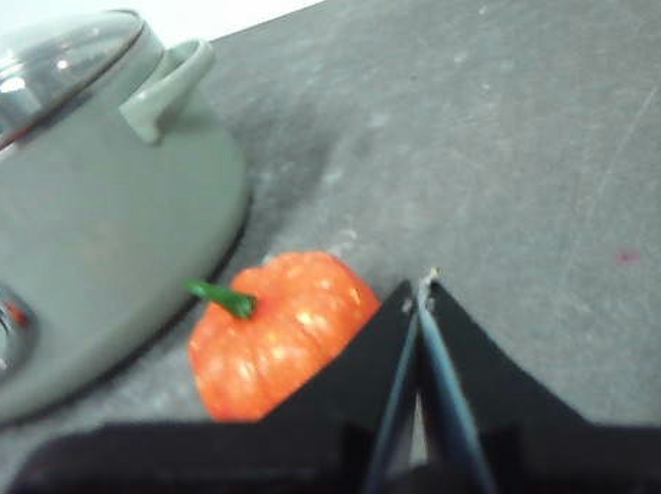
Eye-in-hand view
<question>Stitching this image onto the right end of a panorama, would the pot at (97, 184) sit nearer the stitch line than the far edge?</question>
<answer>yes</answer>
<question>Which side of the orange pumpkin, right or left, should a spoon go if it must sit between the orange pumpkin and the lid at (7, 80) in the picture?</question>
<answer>left</answer>
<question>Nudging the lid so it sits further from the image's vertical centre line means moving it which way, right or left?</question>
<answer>left</answer>
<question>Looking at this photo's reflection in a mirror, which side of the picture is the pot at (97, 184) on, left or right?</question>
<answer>right</answer>
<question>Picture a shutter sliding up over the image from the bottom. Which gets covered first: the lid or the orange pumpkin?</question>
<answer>the orange pumpkin</answer>
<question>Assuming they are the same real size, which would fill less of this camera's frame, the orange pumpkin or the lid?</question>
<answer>the lid</answer>
